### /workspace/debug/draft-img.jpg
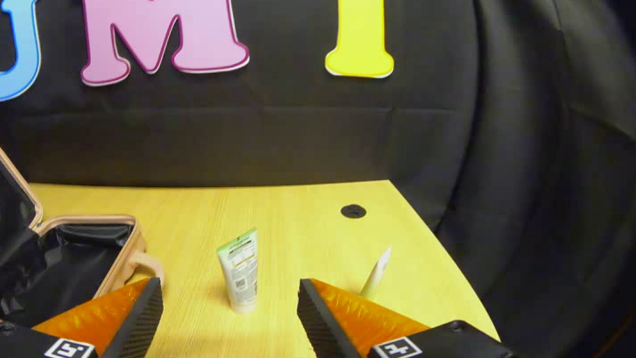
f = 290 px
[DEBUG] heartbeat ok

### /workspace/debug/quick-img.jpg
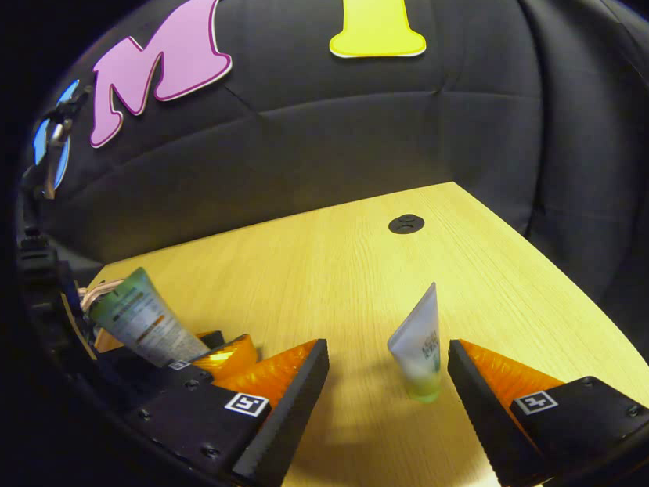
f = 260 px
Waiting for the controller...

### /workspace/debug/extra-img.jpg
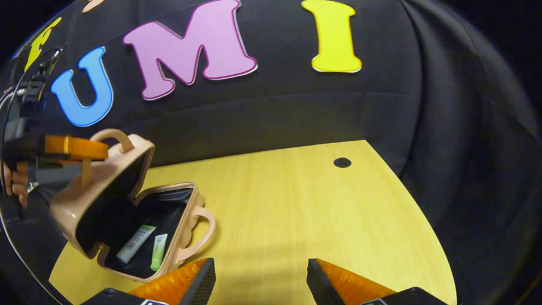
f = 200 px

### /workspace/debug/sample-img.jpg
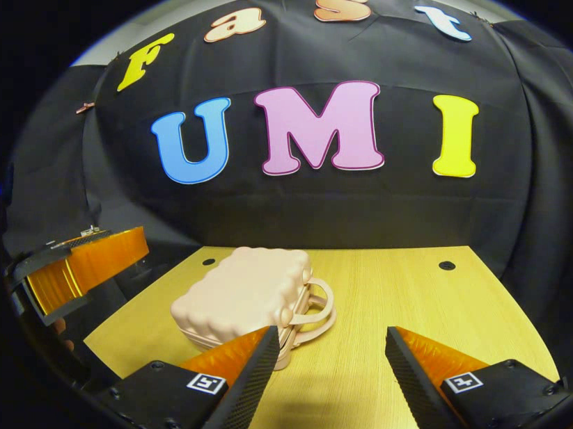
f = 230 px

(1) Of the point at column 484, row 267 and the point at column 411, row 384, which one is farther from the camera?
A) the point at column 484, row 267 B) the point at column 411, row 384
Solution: A)
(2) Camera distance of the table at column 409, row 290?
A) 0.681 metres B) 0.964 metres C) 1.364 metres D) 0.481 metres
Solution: D)
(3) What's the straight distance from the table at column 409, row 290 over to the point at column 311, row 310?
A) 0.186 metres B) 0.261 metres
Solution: B)
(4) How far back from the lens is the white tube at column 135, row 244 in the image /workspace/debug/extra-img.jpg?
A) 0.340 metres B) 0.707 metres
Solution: A)
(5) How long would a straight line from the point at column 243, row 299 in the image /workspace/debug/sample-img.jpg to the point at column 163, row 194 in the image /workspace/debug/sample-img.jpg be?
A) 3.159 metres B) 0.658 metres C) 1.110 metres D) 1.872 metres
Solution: B)
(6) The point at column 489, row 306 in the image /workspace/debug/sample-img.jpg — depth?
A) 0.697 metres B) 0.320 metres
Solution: B)
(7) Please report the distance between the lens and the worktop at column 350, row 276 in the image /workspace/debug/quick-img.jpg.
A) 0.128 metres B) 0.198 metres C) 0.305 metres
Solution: C)
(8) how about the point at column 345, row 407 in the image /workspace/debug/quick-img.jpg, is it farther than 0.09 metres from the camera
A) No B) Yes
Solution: B)
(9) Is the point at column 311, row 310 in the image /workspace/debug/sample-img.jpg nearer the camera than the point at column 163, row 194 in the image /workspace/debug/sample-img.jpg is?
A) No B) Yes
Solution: B)
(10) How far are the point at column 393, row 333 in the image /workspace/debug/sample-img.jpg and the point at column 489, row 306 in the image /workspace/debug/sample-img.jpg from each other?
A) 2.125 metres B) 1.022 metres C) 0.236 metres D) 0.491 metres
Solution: D)
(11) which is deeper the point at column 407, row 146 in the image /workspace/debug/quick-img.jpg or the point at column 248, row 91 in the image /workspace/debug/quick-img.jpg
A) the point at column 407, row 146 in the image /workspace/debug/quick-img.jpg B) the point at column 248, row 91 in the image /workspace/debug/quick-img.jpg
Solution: A)
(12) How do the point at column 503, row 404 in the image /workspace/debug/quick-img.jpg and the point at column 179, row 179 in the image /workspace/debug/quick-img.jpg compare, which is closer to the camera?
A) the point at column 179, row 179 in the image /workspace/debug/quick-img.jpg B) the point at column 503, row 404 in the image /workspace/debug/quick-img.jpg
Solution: B)
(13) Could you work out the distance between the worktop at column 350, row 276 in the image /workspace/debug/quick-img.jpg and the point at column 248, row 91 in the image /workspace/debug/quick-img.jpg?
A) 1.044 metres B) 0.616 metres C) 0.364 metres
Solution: C)
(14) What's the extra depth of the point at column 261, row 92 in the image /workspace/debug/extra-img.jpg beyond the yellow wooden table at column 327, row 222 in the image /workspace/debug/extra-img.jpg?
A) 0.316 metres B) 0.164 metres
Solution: B)
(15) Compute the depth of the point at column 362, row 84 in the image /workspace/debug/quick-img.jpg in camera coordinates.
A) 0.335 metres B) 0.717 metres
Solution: A)
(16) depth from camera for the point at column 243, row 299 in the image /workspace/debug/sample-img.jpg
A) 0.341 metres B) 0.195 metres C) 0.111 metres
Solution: A)
